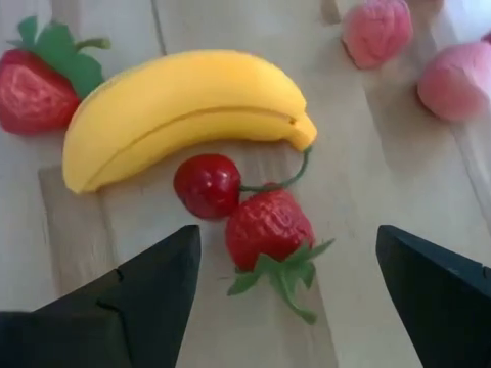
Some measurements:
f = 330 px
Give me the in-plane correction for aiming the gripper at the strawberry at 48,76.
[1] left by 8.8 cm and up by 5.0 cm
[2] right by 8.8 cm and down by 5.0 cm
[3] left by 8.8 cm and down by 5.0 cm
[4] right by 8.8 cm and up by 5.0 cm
1
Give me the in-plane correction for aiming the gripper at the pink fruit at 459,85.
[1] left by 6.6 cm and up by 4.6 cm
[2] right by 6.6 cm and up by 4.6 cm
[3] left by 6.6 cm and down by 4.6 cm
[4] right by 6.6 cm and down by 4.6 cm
2
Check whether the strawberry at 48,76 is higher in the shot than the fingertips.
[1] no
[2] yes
2
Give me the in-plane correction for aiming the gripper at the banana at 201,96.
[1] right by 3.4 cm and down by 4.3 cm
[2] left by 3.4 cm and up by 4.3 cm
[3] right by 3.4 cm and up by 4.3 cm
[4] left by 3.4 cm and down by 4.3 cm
2
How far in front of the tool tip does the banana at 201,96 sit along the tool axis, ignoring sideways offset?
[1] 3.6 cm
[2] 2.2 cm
2
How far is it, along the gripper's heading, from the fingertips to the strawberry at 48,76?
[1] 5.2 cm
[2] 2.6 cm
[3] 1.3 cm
2
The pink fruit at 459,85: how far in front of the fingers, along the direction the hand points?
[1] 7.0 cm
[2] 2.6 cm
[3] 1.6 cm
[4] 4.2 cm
4
